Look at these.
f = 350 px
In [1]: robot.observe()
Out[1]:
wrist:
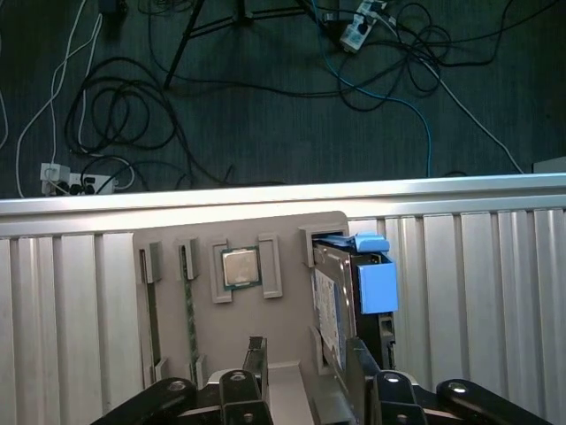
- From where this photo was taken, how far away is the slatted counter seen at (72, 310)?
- Maybe 333 mm.
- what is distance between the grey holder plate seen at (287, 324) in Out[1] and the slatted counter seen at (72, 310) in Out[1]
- About 208 mm.
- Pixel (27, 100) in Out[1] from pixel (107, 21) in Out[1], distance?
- That's roughly 376 mm.
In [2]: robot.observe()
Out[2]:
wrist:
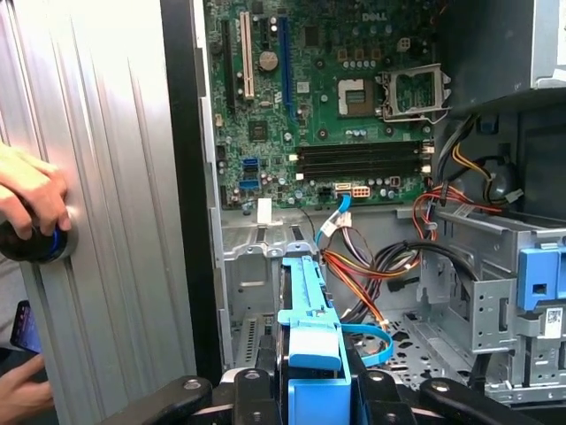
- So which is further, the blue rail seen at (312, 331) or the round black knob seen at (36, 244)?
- My answer is the round black knob.
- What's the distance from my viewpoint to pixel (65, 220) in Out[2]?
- Estimated at 388 mm.
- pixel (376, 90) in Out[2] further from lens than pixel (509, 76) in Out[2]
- Yes.
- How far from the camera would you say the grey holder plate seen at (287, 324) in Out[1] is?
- Depth: 334 mm.
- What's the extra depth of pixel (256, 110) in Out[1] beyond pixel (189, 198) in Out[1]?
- Pixel (256, 110) in Out[1] is farther by 836 mm.
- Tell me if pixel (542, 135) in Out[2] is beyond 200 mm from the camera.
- Yes.
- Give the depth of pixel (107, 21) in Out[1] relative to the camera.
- 1166 mm, roughly.
